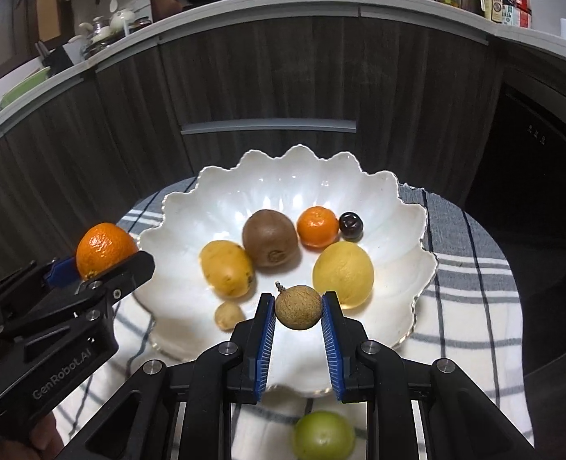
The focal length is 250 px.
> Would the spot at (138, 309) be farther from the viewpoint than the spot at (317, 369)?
Yes.
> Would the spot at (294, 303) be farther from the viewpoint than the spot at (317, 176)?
No.
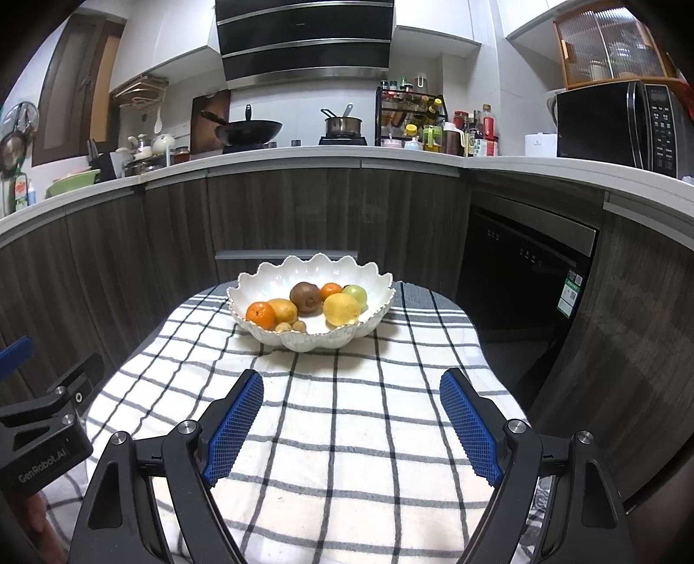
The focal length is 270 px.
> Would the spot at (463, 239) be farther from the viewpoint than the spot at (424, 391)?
Yes.
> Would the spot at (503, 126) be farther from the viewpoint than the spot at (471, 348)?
Yes.
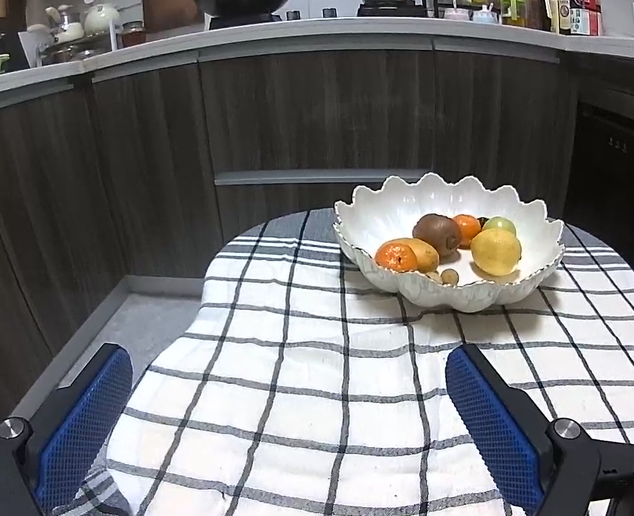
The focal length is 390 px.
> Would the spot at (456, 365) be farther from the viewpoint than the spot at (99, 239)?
No.
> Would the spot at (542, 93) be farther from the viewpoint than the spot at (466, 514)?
Yes.
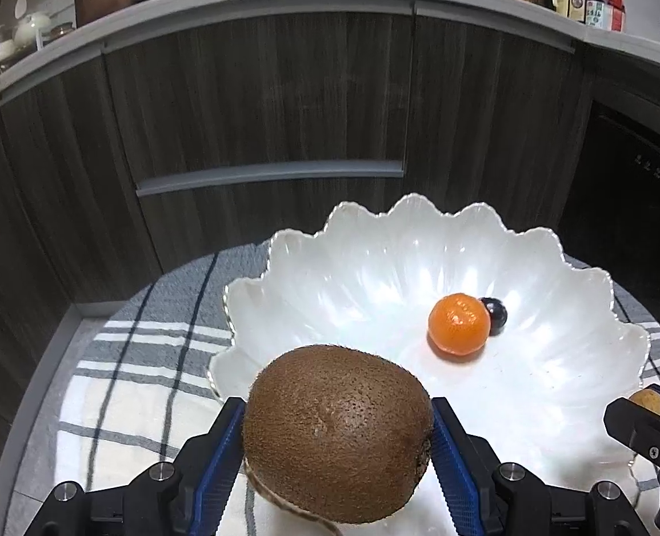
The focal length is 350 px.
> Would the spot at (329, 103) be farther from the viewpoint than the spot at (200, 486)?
Yes.
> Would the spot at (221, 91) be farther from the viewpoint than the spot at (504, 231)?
Yes.
